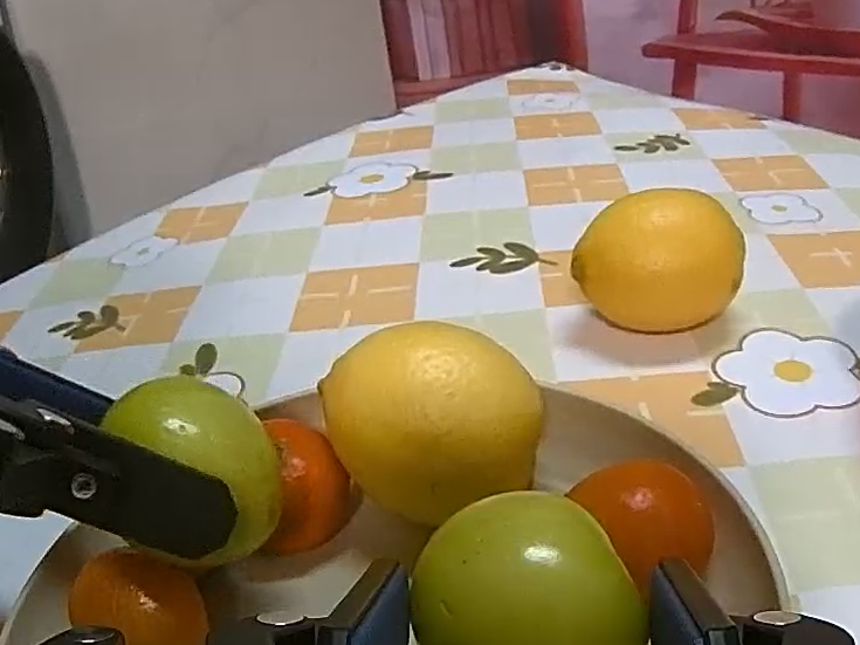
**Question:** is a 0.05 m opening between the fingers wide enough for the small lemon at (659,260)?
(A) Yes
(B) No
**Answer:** (B)

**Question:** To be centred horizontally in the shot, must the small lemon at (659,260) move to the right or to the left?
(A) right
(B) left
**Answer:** (B)

